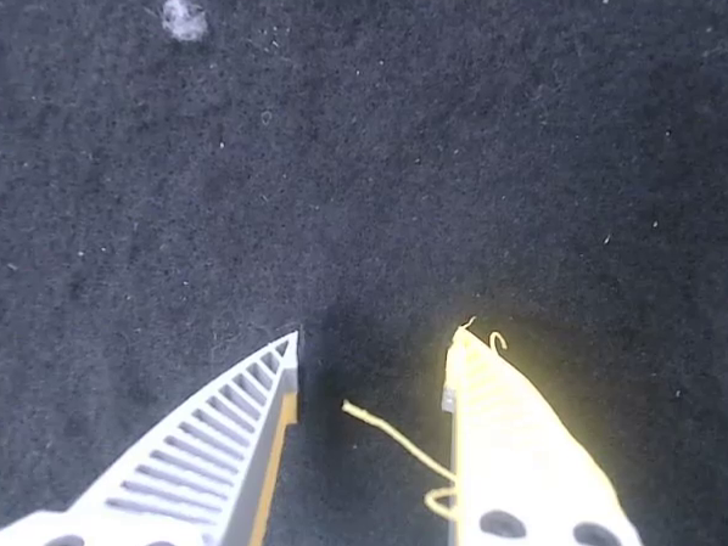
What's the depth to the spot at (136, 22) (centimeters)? about 14.5 cm
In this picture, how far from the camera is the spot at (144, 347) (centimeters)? about 14.2 cm
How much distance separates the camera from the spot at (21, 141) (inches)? about 5.7 in
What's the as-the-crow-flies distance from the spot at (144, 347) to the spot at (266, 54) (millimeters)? about 82 mm
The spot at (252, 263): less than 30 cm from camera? yes
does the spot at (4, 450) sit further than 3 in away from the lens yes
